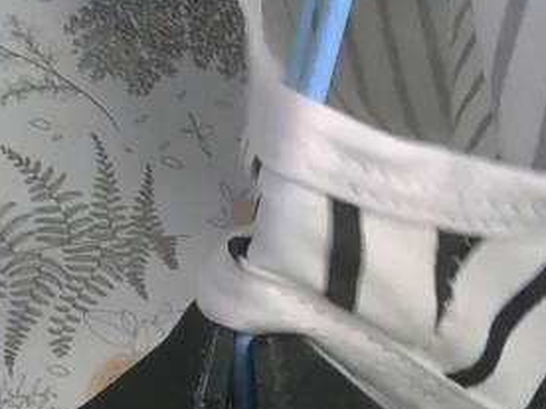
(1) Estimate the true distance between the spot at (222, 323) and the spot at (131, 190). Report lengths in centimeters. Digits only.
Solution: 24.0
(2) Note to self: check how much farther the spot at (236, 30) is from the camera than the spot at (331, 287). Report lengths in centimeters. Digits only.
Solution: 23.8
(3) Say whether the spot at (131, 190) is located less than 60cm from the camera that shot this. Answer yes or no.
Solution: Yes
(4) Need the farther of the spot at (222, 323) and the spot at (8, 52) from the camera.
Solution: spot at (8, 52)
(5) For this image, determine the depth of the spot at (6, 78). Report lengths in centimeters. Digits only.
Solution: 32.7
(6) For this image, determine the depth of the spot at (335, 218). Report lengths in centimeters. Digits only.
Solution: 11.6
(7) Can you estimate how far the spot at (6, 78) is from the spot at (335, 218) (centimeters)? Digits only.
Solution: 25.0
